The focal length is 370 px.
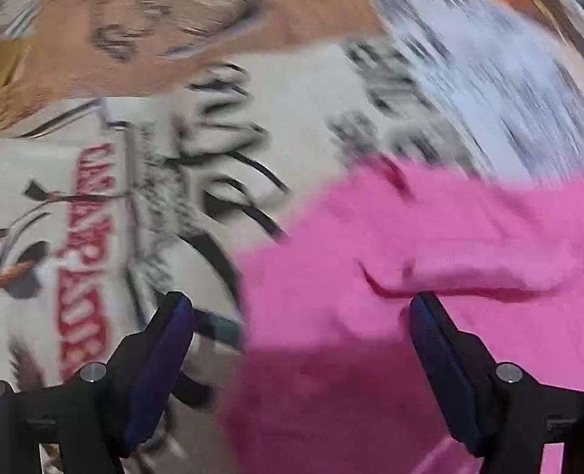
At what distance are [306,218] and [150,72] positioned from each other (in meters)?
0.262

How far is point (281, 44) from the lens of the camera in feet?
0.976

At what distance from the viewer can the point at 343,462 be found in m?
0.123

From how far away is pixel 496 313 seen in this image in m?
0.144

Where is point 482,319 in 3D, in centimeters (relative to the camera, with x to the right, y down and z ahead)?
(8.1, 3.7, 14.2)

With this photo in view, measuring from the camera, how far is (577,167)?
0.193m

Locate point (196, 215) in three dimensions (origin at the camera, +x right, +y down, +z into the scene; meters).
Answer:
(-0.056, -0.012, 0.216)

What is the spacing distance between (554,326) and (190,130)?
0.867 feet

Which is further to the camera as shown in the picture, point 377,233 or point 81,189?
point 81,189

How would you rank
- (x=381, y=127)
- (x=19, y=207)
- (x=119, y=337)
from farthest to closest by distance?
(x=19, y=207), (x=381, y=127), (x=119, y=337)

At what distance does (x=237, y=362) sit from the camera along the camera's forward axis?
15.6 cm

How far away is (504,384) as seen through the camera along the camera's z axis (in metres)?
0.065

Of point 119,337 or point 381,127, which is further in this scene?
point 381,127

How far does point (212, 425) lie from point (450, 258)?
0.122 m

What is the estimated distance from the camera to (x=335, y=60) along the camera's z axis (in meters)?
0.264

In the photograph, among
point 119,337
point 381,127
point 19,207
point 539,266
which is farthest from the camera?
point 19,207

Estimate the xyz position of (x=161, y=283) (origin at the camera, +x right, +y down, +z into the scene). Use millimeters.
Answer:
(-66, 24, 180)

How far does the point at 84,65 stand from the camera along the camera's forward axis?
30.9 cm

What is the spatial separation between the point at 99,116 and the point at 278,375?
289 millimetres

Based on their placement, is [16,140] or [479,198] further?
[16,140]

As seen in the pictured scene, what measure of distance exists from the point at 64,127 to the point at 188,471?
30.8 cm

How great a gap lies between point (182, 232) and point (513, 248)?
168mm

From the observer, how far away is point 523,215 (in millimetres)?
154
